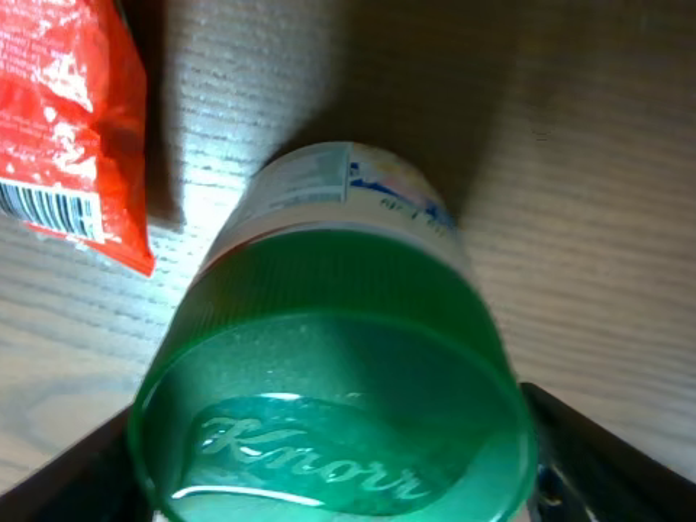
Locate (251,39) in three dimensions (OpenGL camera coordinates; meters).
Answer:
(-0.025, 0.058, -0.122)

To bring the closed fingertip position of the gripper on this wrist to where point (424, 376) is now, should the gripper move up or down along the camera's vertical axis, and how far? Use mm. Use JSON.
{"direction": "up", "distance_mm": 18}

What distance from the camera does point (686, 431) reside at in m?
0.188

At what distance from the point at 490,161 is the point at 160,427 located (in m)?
0.111

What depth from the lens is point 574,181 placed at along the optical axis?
140mm

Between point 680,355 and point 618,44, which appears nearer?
point 618,44

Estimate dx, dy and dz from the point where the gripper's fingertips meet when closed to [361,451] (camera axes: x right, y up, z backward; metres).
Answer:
(0.007, 0.005, 0.022)

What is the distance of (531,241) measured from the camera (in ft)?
0.490

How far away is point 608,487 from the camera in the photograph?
0.062 meters

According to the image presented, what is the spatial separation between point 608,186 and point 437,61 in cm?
6.3

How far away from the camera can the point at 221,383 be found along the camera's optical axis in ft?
0.219

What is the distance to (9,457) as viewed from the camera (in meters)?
0.204

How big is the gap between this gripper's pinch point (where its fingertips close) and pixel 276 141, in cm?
8.1

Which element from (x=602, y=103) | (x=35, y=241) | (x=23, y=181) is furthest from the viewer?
(x=35, y=241)

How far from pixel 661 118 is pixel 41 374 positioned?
0.749ft

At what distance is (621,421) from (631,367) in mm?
27

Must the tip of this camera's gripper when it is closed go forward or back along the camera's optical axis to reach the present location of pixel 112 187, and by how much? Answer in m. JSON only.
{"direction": "forward", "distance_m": 0.019}

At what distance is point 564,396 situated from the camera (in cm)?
18.0

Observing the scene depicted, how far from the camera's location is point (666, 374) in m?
0.174

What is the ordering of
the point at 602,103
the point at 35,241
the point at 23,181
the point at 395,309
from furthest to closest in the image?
the point at 35,241, the point at 602,103, the point at 23,181, the point at 395,309

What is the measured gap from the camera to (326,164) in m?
0.112

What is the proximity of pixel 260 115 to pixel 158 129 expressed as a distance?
0.030m

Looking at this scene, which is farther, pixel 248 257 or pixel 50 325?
pixel 50 325

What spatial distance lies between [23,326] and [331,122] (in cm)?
13.7

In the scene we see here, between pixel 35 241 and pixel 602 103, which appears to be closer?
pixel 602 103

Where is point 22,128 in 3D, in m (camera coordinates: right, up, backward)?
(-0.073, 0.030, -0.101)

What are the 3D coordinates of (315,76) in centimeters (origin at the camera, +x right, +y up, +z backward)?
(-0.9, 5.0, -12.6)
